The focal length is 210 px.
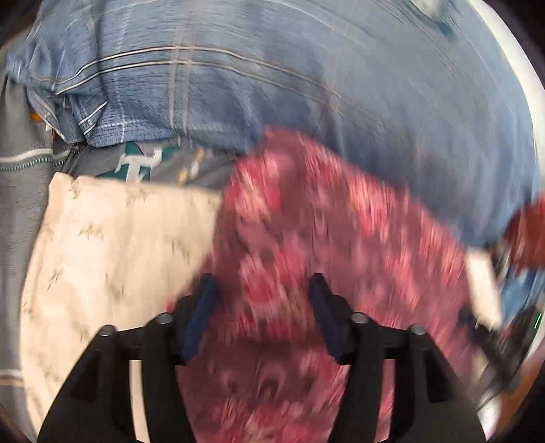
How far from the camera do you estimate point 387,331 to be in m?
0.07

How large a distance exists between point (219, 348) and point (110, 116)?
20.1 cm

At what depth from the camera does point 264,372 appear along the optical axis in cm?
9.4

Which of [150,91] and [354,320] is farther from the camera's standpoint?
[150,91]

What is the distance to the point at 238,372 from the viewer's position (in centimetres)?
9.2

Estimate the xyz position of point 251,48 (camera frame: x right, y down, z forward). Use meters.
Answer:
(-0.009, -0.127, 0.113)

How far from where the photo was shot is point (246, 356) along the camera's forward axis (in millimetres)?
98

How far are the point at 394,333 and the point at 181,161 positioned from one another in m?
0.19

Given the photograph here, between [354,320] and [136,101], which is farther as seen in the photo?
[136,101]

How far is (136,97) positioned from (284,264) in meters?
0.17

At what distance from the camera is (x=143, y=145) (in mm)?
158

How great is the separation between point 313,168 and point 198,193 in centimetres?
9.4

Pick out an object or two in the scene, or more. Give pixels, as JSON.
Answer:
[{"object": "blue plaid bedcover", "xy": [273, 85]}, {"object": "grey zipped garment", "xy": [27, 163]}, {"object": "cream pillow", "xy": [112, 245]}]

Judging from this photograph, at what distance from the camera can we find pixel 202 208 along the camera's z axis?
0.15 metres

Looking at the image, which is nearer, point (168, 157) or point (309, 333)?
point (309, 333)

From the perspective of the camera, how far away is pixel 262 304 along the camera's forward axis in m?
0.11

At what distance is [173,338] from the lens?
65mm

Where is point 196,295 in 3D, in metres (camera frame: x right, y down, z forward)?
(-0.032, 0.033, 0.091)
